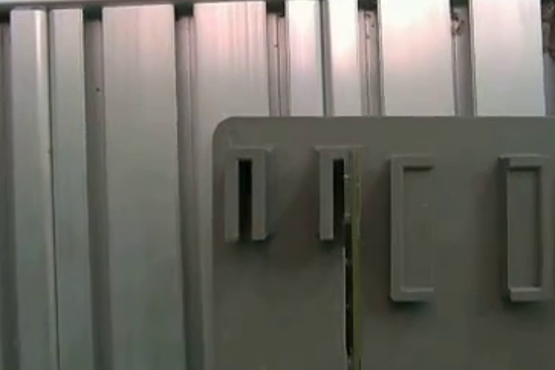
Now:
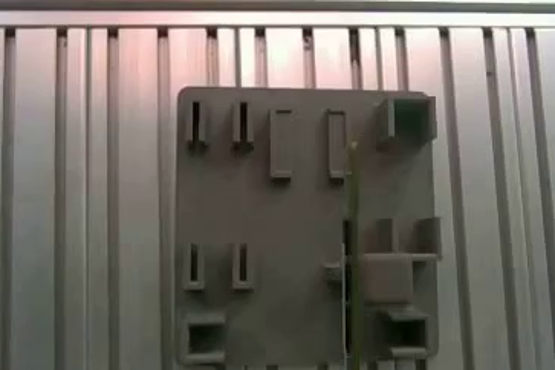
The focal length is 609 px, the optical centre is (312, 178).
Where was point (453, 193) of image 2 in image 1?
out of view
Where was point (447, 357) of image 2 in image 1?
out of view
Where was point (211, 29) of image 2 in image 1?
[275, 1]
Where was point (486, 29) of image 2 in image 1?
out of view
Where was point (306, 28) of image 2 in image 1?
out of view
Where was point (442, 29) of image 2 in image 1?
out of view
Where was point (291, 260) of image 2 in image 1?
out of view
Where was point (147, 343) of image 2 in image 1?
out of view
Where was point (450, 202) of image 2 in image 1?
out of view
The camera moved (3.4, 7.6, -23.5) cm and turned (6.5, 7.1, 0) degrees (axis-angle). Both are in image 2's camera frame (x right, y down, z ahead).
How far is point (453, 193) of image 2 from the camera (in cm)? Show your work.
Same point in image 1: out of view, so can't triangulate
Depth by eye ≈ 50.8 cm
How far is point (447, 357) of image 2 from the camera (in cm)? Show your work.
Same point in image 1: out of view, so can't triangulate
Depth by eye ≈ 48.7 cm
